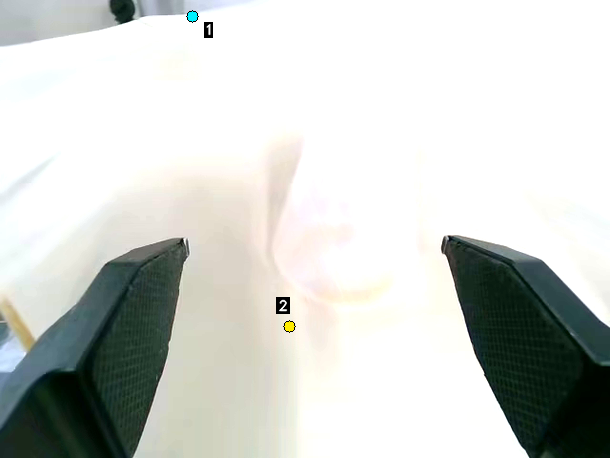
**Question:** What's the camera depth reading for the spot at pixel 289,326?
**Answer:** 210 mm

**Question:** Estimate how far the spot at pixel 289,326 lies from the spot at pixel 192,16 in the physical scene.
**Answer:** 754 mm

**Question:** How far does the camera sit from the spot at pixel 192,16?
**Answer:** 751 mm

